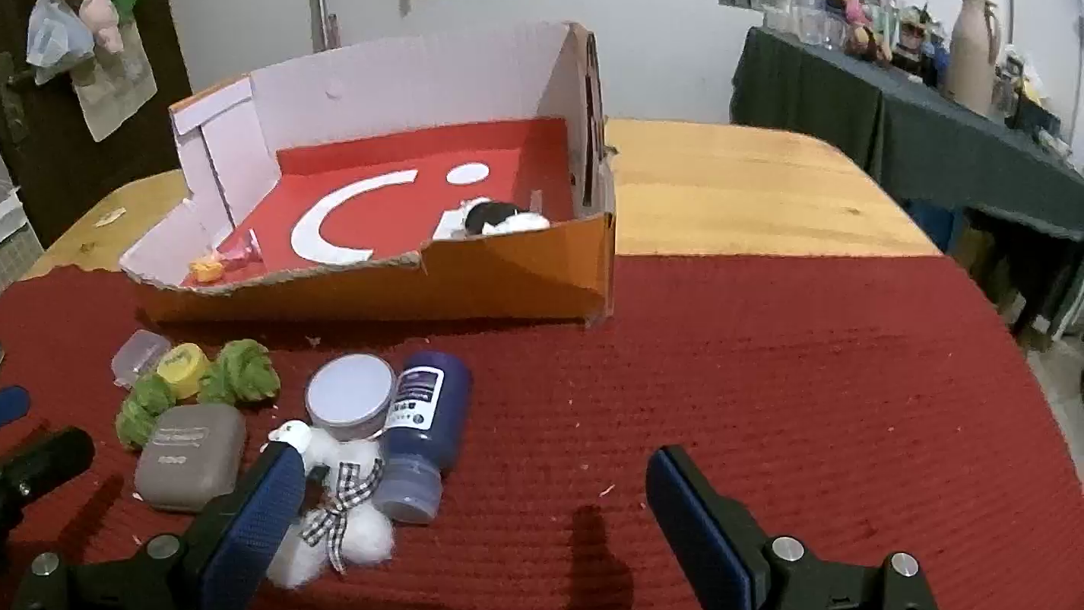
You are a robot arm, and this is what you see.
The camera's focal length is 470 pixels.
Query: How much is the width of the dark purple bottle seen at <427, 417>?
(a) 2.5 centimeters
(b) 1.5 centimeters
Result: (a)
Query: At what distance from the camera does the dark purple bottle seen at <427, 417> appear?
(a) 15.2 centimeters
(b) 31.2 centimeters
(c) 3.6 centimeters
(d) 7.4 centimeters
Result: (a)
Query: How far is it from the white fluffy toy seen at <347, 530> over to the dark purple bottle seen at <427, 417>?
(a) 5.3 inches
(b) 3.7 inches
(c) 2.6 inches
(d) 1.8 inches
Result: (d)
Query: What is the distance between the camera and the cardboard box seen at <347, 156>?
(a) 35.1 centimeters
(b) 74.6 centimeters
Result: (a)
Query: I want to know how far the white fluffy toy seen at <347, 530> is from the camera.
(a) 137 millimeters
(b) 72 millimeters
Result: (a)
